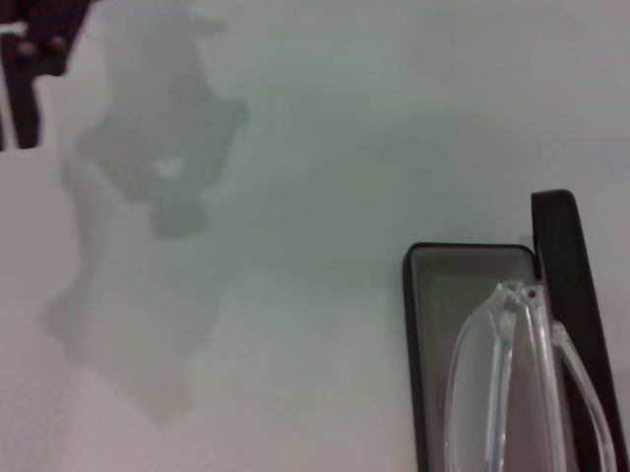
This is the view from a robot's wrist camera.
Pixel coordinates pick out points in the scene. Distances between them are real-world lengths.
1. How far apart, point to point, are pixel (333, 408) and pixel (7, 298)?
Around 161 mm.
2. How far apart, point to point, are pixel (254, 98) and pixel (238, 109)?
Around 12 mm.
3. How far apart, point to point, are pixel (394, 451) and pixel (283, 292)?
Around 91 mm.
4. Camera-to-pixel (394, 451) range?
Around 275 mm.
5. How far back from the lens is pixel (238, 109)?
Around 341 mm.
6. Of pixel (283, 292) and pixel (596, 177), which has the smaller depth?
Pixel (283, 292).
